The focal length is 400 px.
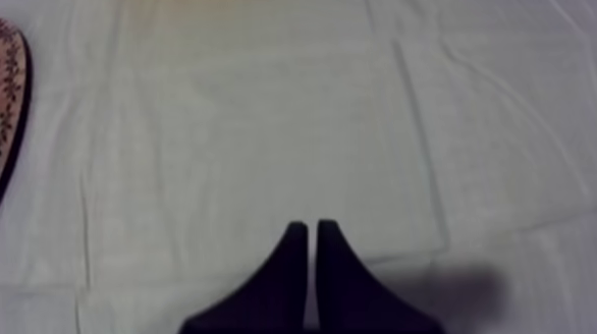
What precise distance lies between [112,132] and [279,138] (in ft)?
0.423

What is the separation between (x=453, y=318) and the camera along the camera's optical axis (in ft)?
0.711

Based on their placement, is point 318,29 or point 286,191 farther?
point 318,29

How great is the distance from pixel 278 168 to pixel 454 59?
0.162 metres

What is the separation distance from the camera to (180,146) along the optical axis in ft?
0.880

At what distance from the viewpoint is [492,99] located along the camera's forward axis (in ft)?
0.891

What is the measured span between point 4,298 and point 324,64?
1.010 ft

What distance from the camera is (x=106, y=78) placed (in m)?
0.295

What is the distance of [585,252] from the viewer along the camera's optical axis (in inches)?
8.81

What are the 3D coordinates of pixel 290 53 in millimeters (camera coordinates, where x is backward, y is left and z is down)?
(-293, 6, -86)

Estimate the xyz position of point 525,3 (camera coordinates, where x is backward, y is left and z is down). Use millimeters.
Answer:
(-309, -214, -157)

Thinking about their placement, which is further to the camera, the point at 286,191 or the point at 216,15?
the point at 216,15

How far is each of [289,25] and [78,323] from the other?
27.2 centimetres

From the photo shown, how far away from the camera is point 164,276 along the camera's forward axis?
235 mm

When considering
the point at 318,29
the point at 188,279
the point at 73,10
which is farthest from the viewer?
the point at 73,10

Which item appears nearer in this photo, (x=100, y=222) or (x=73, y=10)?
(x=100, y=222)

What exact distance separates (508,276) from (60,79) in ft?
1.262

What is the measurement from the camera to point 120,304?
22.9 cm

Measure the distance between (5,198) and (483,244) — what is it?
1.190 feet

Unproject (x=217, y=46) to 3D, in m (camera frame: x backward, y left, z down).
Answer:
(-0.299, 0.065, -0.095)

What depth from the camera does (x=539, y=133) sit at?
10.20 inches

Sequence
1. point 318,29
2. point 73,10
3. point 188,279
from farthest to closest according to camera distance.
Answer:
point 73,10 → point 318,29 → point 188,279

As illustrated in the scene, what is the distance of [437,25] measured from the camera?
29.9 centimetres
